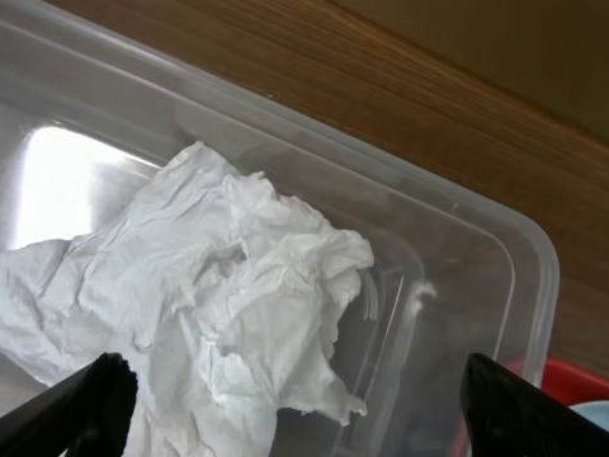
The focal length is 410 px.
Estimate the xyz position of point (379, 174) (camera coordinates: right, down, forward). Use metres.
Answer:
(0.045, -0.032, 0.248)

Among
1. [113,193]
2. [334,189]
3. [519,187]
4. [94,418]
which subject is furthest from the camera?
[519,187]

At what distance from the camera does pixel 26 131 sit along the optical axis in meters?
0.216

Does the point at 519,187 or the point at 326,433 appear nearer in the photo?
the point at 326,433

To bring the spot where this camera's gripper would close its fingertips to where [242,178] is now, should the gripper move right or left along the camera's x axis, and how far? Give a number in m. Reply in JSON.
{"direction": "left", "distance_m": 0.024}

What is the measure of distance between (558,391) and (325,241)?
0.559ft

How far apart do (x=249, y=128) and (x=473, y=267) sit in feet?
0.517

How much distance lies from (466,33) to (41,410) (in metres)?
0.299

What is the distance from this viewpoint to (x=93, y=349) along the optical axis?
17.7 centimetres

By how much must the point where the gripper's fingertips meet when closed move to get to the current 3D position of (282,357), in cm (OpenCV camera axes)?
(-0.6, 1.6, 6.5)

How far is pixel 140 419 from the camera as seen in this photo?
17.2 centimetres

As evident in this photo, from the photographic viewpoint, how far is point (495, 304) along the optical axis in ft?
0.812

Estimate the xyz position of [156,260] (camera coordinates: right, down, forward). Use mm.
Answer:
(-63, 14, 176)

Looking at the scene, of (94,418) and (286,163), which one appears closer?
(94,418)

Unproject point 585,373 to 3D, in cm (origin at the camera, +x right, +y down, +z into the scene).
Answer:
(16.1, 8.3, 23.5)

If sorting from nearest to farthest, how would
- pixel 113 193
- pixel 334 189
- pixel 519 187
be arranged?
pixel 113 193
pixel 334 189
pixel 519 187

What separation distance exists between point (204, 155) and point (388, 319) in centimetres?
13.5

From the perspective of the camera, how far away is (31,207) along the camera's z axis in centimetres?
21.1

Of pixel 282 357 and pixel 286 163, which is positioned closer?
pixel 282 357

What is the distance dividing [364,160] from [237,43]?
103 millimetres

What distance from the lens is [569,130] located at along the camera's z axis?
27.4cm

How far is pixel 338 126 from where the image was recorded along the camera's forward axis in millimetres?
248

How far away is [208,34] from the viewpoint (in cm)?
24.3

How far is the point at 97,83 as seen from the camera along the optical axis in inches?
8.94

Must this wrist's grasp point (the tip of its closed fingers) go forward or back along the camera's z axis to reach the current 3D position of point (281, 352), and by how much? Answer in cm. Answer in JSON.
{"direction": "forward", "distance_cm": 6.5}

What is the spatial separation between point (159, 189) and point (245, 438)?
0.113 metres

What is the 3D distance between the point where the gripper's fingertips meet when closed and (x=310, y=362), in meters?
0.074
